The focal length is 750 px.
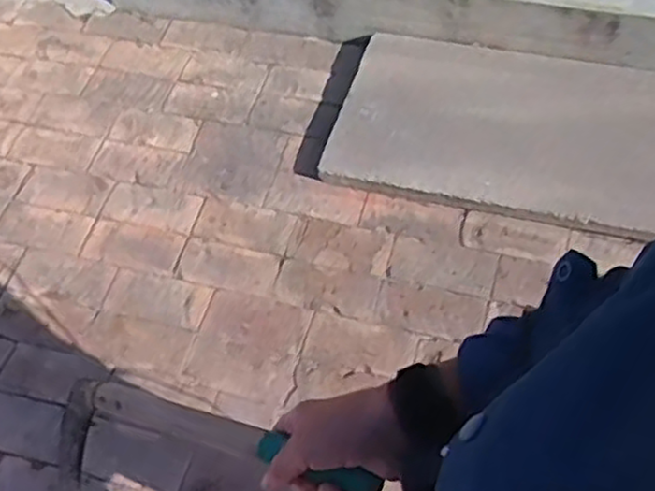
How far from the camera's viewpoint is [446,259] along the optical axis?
1.72 meters

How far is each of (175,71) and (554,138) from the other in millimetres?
1042

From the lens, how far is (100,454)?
58.86 inches

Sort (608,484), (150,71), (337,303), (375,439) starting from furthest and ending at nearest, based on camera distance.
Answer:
1. (150,71)
2. (337,303)
3. (375,439)
4. (608,484)

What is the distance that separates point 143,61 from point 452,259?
1.03 meters

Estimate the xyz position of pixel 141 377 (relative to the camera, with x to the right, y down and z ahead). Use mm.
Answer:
(-397, 282, 1609)

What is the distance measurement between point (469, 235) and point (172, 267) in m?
0.69

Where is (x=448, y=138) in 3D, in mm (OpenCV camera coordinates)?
(293, -258, 1824)

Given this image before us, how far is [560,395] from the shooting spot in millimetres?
283

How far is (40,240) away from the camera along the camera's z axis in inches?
71.48

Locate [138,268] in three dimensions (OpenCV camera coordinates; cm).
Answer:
(-43.8, 5.5, 175.1)

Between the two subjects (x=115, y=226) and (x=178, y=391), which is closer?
(x=178, y=391)

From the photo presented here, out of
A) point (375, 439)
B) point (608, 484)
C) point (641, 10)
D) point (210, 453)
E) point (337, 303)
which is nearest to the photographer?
point (608, 484)

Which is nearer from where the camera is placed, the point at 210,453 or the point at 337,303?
the point at 210,453

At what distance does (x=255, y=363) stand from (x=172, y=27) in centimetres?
112.1

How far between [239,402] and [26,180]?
2.822ft

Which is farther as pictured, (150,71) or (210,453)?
(150,71)

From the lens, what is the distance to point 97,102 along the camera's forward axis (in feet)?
6.77

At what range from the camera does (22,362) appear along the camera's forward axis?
5.381 feet

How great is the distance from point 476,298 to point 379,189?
35.9cm

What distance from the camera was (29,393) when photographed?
1.60 meters

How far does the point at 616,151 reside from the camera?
1818mm

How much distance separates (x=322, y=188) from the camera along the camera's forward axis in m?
1.85
